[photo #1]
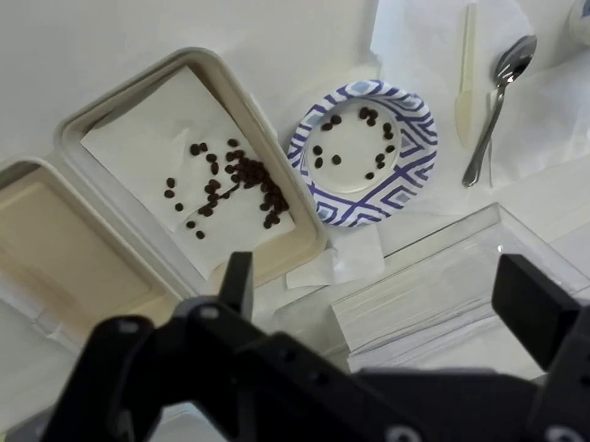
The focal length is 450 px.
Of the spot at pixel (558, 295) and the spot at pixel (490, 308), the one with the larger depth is the spot at pixel (490, 308).
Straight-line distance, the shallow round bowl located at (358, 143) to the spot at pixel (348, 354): two hundred forty-eight millimetres.
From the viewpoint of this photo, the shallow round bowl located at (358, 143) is four hundred sixty-two millimetres away.
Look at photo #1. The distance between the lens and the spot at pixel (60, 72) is three hundred sixty-seven millimetres.
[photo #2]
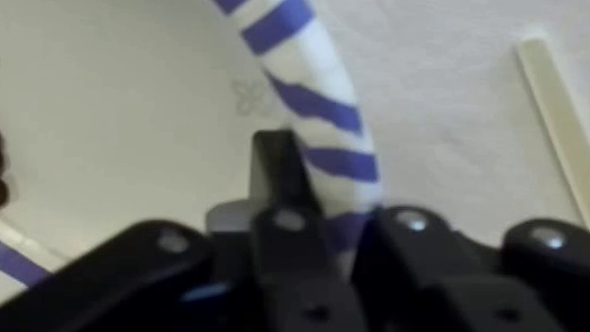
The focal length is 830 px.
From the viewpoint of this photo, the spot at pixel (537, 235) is one hundred thirty millimetres away.
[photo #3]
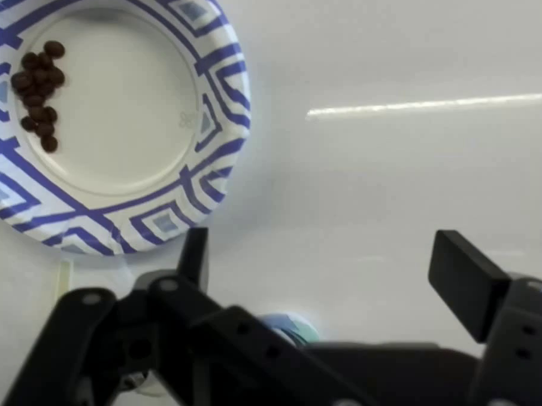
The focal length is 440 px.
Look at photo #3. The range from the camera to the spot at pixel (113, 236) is two hundred twenty-one millimetres.
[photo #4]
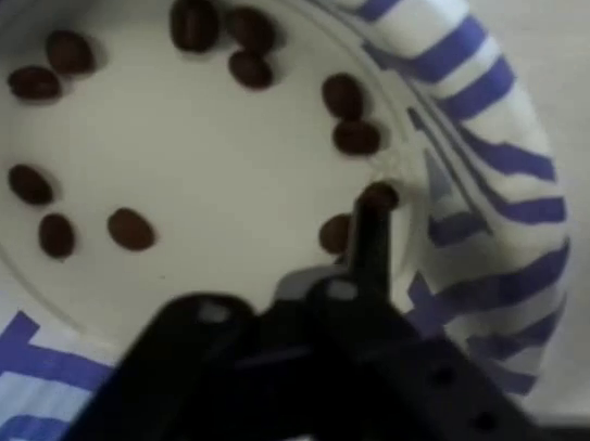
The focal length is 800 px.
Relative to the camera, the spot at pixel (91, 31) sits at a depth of one hundred sixty-one millimetres.
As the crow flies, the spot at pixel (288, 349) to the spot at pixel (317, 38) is sixty-four millimetres.
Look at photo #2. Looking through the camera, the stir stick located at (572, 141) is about two hundred fifty-nine millimetres away.
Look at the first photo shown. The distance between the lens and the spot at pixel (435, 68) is four hundred thirty-eight millimetres.
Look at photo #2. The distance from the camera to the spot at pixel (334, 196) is one hundred forty-four millimetres.
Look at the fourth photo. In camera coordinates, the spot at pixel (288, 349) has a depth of one hundred nineteen millimetres.
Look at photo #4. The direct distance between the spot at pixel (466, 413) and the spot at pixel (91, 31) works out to one hundred eleven millimetres.
